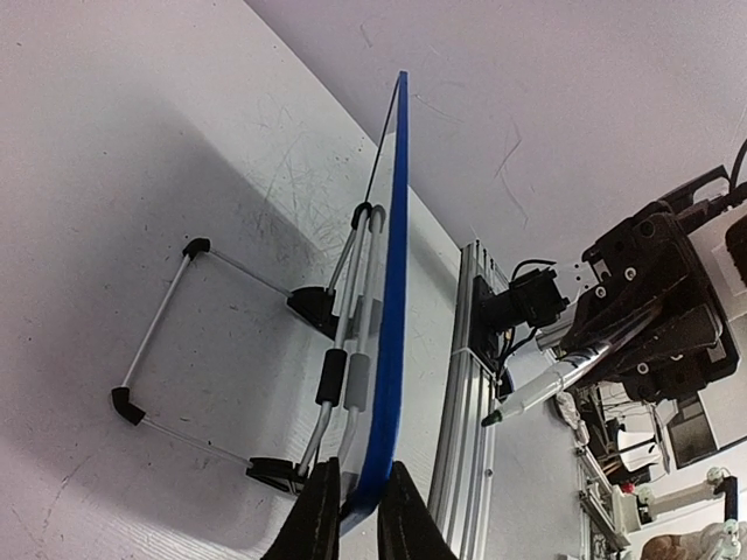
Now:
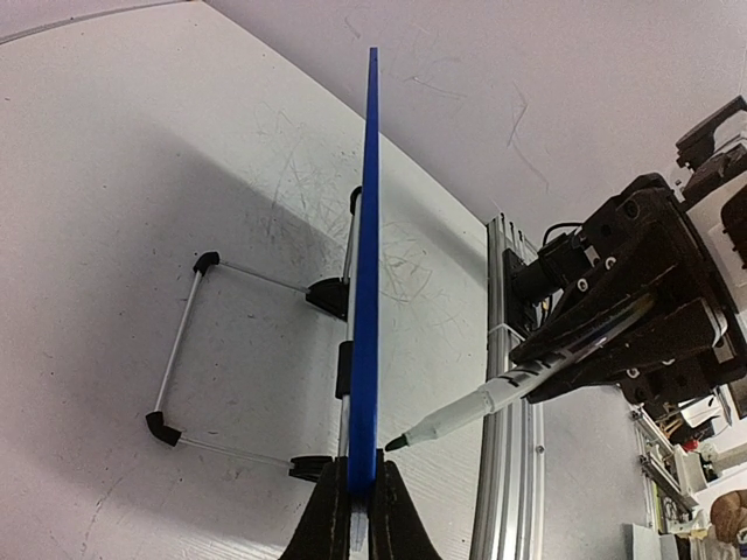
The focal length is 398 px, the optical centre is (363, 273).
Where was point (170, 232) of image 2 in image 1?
[164, 211]
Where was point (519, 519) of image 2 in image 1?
[464, 538]
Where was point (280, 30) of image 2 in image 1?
[294, 25]
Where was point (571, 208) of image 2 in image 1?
[545, 246]
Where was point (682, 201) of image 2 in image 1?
moved
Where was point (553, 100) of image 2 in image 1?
[547, 140]
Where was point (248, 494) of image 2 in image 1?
[213, 484]
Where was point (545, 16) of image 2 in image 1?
[555, 59]
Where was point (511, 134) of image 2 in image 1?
[501, 166]
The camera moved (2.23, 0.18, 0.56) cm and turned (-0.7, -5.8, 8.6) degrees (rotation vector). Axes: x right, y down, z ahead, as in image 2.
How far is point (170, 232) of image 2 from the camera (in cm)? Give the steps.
Same point in image 1: (164, 211)
Lens distortion: too large to triangulate
Depth by eye ≈ 30.4 cm
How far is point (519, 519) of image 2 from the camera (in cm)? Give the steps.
Same point in image 1: (464, 538)
Lens distortion: too large to triangulate
Depth by eye ≈ 34.6 cm
